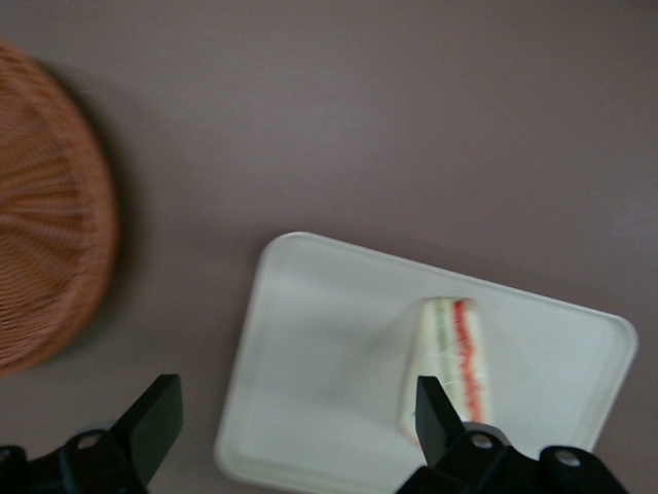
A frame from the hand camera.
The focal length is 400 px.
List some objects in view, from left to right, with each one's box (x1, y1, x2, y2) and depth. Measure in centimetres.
- brown wicker basket: [0, 39, 117, 376], 35.1 cm
- white rectangular tray: [215, 233, 636, 494], 40.2 cm
- white sandwich: [399, 297, 491, 443], 38.9 cm

